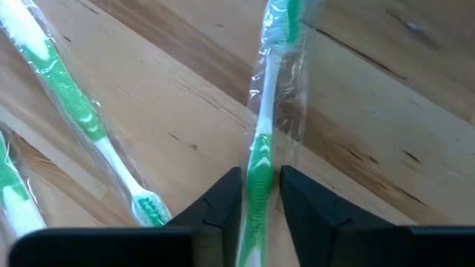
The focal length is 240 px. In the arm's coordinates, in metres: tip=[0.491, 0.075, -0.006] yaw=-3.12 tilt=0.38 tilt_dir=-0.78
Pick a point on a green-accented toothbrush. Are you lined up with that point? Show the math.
Green-accented toothbrush: at (24, 217)
Where the gripper would land: (265, 174)
Gap right in the image ≈ -0.130 m
Gap up in the image ≈ -0.029 m
Image right, in the arm's axes = (cos(yaw), sin(yaw)) = (cos(-3.12), sin(-3.12)) = (-1.000, -0.022)
Image up, in the arm's axes = (-sin(yaw), cos(yaw)) = (0.022, -1.000)
Move = gap right · image right + gap up · image up = -0.130 · (-1.000, -0.022) + (-0.029) · (0.022, -1.000) = (0.129, 0.032) m
Goal = tip + move = (0.491, 0.075) + (0.129, 0.032) = (0.620, 0.107) m
Distance to move = √(0.129² + 0.032²) = 0.133 m
Lined up (within 0.02 m)? 0.133 ≥ 0.02, so no
